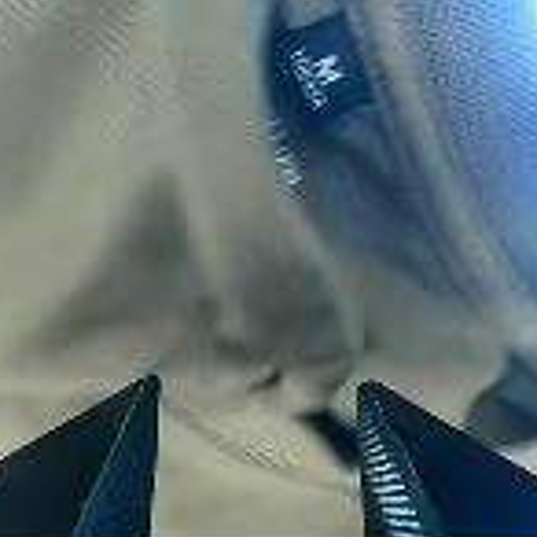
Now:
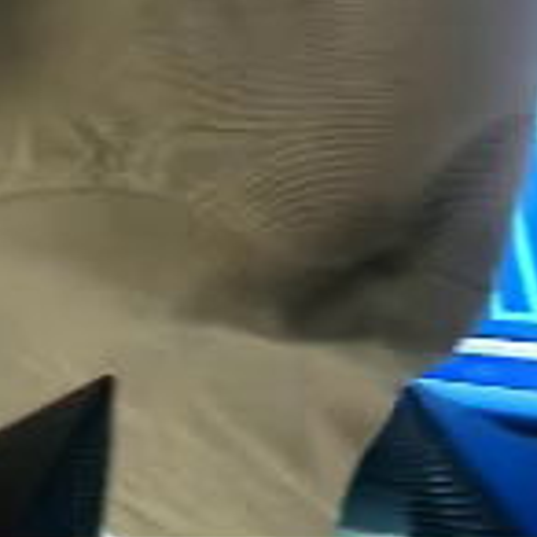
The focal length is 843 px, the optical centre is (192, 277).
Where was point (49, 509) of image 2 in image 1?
on the gripper
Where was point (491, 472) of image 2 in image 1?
on the gripper
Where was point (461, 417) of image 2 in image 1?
on the gripper
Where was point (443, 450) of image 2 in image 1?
on the gripper
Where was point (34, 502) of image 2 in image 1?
on the gripper
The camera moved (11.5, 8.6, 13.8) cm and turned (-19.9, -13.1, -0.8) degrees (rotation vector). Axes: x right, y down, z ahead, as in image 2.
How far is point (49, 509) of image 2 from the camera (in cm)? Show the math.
Match in image 1: it moves with the camera, so can't triangulate
Depth by eye ≈ 13.0 cm
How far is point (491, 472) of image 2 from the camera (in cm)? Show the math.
Match in image 1: it moves with the camera, so can't triangulate
Depth by eye ≈ 12.5 cm
